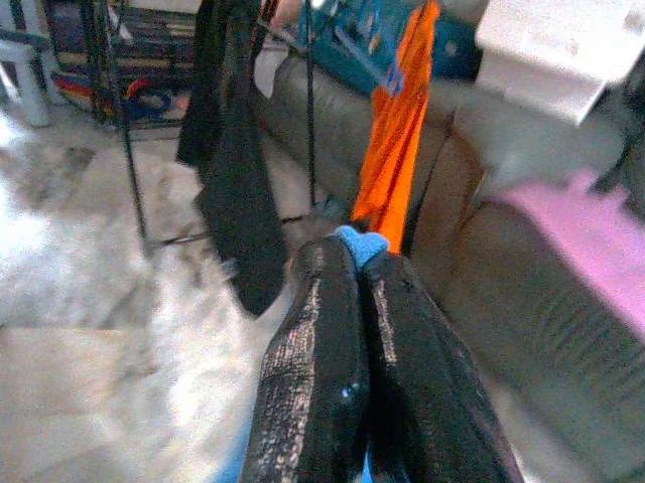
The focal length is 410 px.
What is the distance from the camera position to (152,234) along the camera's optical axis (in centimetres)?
117.8

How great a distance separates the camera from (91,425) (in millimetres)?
777

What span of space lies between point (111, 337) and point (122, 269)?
0.213m

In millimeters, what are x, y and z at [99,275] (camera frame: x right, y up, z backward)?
(-564, -82, -1025)

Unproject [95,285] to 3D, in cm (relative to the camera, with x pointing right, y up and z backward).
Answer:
(-56.1, -10.5, -100.1)

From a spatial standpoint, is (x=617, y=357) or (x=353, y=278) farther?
(x=617, y=357)

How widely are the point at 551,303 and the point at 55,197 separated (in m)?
1.344

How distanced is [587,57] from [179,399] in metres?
1.155

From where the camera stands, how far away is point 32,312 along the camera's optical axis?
916mm

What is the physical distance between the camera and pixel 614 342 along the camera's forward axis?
706 mm

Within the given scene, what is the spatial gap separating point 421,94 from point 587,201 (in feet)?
1.668

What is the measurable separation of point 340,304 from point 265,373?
1.6cm

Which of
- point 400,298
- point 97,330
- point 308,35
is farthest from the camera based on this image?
point 308,35

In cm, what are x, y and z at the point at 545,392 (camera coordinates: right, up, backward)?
(46.7, -31.8, -86.0)

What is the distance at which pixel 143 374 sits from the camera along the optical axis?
0.858m

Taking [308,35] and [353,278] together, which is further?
[308,35]

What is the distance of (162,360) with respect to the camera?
0.887m

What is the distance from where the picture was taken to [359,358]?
0.061m

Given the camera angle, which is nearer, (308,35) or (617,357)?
(617,357)

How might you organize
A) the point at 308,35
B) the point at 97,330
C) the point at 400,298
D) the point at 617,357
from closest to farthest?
the point at 400,298 < the point at 617,357 < the point at 97,330 < the point at 308,35

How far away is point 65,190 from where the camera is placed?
4.124ft

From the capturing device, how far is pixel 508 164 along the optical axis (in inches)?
33.50

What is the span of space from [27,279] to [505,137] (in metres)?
1.141
